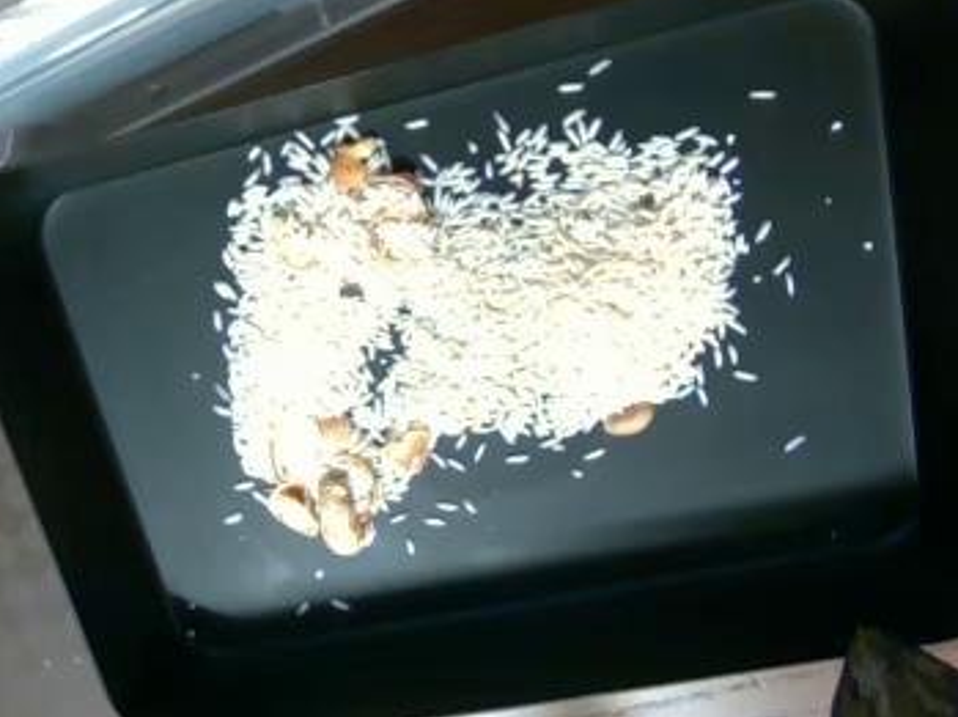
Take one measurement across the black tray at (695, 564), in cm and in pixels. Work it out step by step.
True size ≈ 19.1 cm
Opposite edges: (447, 53), (612, 689)
Size in the image = √((612 - 447)² + (689 - 53)²) = 657 px
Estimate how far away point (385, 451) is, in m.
0.29
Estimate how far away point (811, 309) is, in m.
0.26
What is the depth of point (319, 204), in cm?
26.5
